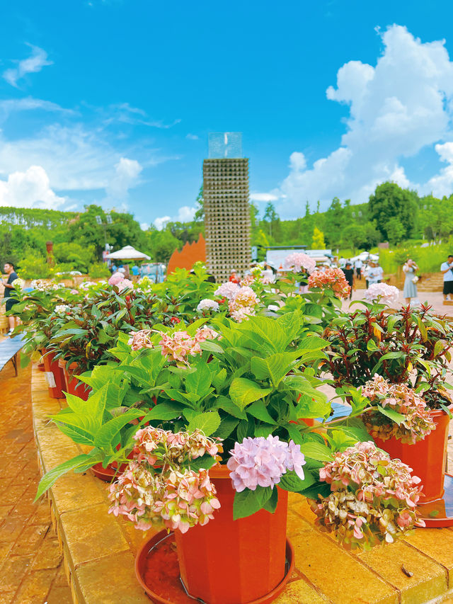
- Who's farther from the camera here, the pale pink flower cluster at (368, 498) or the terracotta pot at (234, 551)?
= terracotta pot
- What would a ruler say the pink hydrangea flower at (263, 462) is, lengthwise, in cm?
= 12.2
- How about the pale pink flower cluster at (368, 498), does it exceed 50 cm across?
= No
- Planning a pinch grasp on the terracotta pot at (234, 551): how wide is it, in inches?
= 9.3
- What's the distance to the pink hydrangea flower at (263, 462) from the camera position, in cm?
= 89.3
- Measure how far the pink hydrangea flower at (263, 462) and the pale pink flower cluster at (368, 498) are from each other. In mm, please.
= 189
